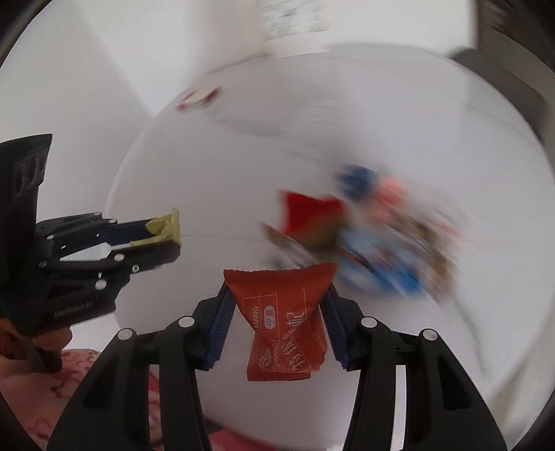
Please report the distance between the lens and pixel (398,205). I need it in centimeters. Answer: Roughly 22.3 cm.
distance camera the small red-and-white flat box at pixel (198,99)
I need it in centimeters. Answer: Roughly 52.7 cm.
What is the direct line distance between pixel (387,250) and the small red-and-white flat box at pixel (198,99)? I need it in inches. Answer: Roughly 24.9 in.
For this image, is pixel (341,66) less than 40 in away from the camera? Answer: Yes.
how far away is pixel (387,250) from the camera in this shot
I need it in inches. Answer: Roughly 8.1 in.
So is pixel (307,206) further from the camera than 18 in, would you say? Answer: No.
